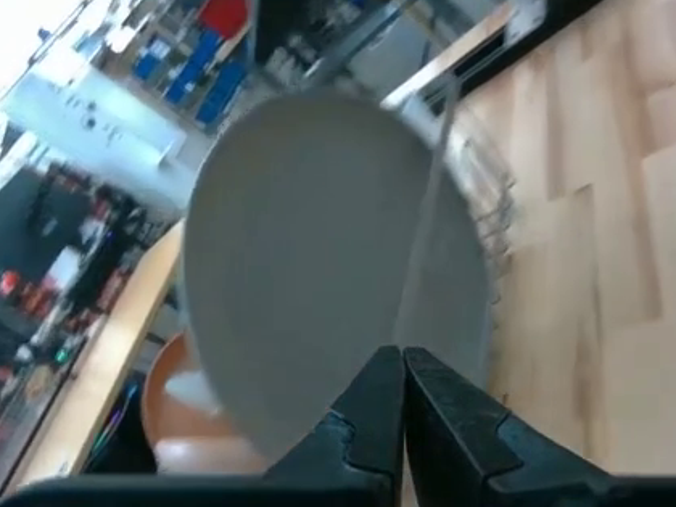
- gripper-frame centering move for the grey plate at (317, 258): 0.04m left and 0.05m down
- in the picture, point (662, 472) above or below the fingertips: below
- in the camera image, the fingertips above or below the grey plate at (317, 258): below
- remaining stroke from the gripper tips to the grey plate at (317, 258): 0.23m
